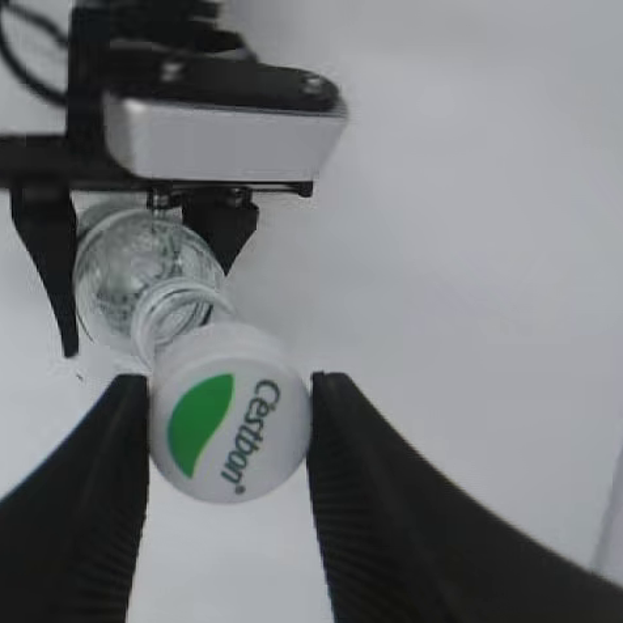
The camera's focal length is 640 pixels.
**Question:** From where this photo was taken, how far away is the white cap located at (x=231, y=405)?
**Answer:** 10.9cm.

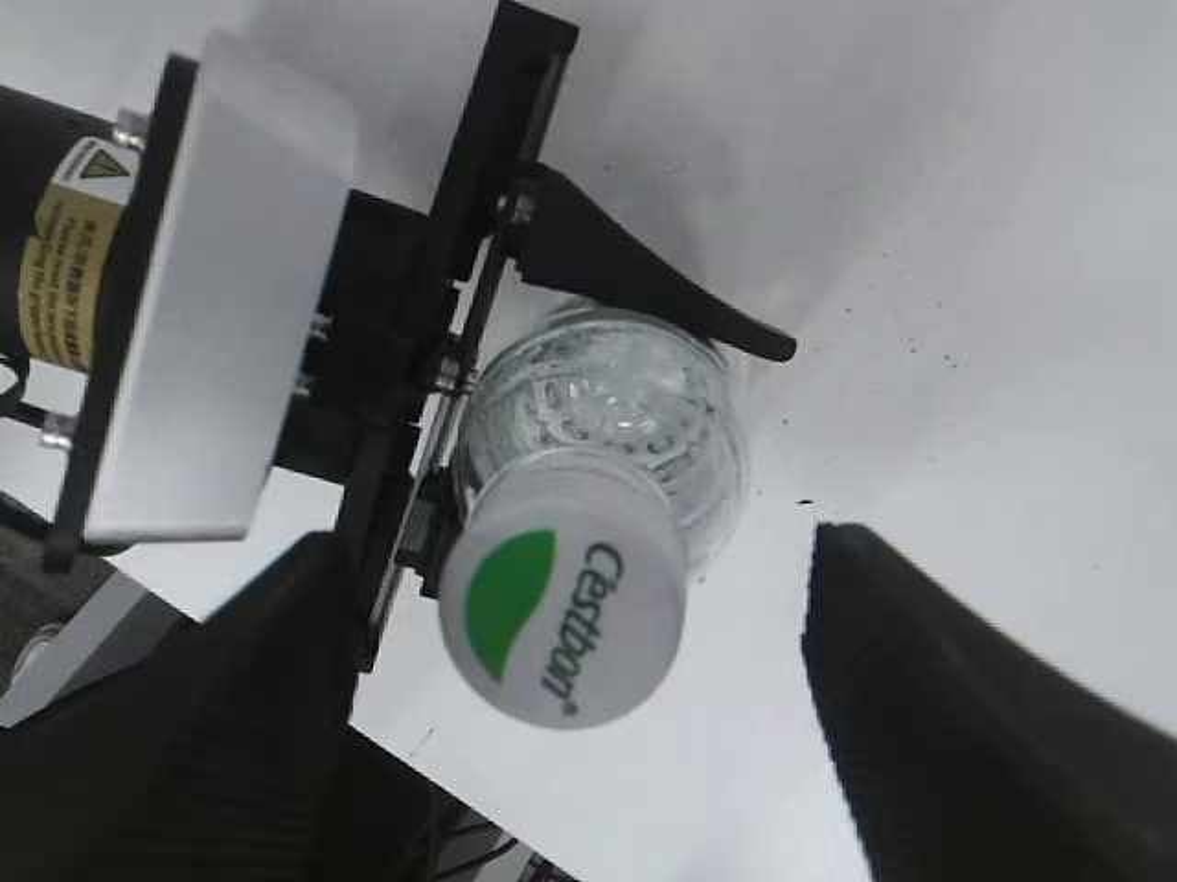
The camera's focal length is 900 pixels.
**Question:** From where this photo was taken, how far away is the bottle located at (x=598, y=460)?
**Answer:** 12.1cm.

